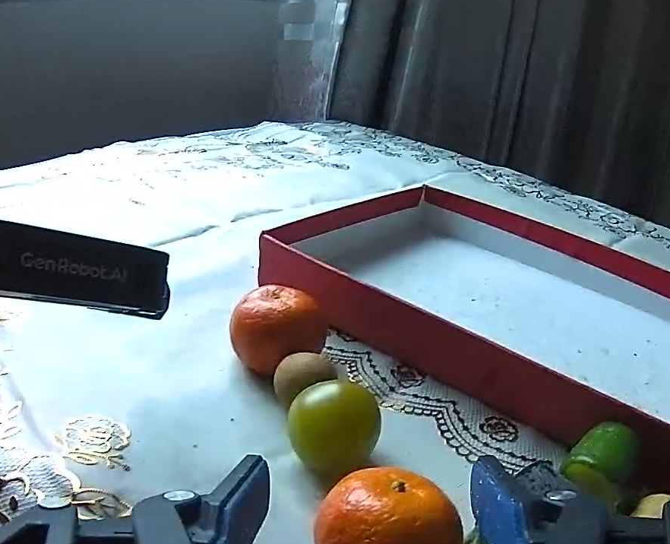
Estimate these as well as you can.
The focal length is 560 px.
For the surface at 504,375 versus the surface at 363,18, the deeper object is the surface at 363,18.
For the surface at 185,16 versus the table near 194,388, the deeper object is the surface at 185,16.
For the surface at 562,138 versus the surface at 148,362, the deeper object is the surface at 562,138.
